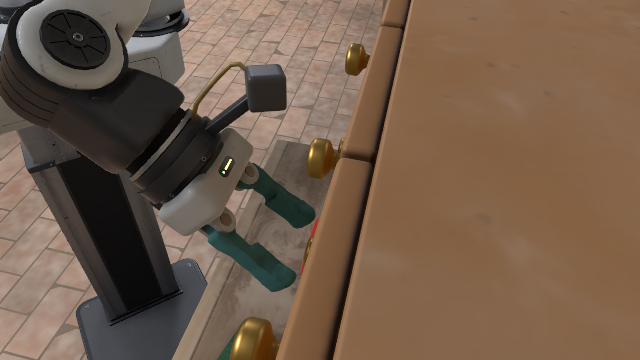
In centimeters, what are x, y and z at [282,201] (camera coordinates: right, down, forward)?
(-3.0, 1.7, 36.4)

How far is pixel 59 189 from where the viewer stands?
1051mm

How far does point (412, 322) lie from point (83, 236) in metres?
1.227

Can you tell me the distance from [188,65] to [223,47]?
0.321m

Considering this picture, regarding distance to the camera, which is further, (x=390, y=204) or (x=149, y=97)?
(x=149, y=97)

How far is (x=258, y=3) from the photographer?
3.755m

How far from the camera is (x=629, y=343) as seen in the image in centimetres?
12.1

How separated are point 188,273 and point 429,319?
5.115 feet

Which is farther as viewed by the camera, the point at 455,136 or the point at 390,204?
the point at 455,136

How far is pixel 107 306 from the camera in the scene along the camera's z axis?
1.381 meters

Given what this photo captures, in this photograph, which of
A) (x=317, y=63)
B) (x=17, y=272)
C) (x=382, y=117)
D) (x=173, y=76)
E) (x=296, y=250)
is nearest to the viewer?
(x=382, y=117)

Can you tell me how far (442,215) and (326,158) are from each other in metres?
0.137

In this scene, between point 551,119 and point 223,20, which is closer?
point 551,119

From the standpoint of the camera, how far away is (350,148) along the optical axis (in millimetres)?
201

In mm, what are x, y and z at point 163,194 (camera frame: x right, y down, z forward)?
(-101, 9, 296)

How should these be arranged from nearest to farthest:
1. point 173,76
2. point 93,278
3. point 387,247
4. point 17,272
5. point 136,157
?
point 387,247
point 136,157
point 173,76
point 93,278
point 17,272

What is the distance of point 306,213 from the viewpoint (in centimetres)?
37.3

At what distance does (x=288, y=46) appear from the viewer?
3257 mm

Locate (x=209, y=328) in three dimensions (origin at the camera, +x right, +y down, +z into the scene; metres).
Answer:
(-0.191, 0.257, 0.793)

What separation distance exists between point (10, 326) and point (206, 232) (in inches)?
70.39

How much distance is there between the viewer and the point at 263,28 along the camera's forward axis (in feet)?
11.281

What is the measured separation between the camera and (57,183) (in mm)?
1039

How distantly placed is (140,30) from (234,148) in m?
0.500
